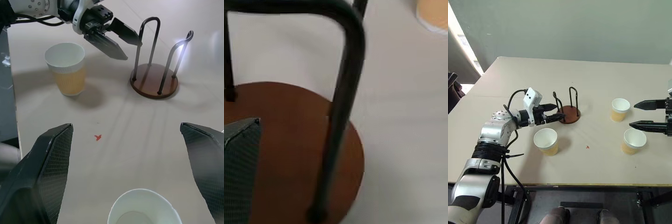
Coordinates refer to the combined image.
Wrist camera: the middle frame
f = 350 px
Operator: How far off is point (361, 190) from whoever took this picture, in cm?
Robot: 18 centimeters.
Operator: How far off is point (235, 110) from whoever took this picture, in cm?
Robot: 20 centimeters.
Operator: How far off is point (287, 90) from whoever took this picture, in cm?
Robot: 22 centimeters.
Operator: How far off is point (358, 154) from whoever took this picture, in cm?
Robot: 19 centimeters.
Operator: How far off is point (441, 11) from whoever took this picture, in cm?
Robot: 29 centimeters.
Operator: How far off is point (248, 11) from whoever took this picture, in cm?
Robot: 7 centimeters.
